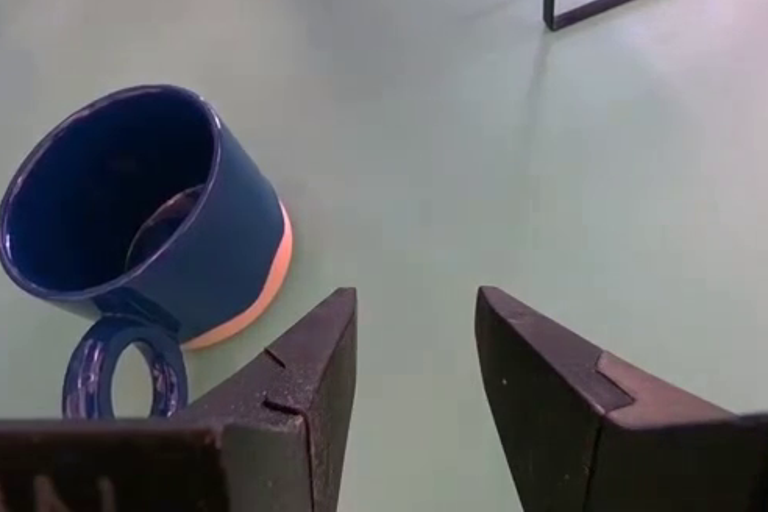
Give the end-effector-frame move to the handle, all three parts.

113 mm to the left; 48 mm down; 72 mm forward.

What is the projected distance from the fingertips to the dark blue mug along the approach direction?

172 mm.

If I wanted my jaws lined up with the dark blue mug, how far would I slide sideways?

146 mm to the left.

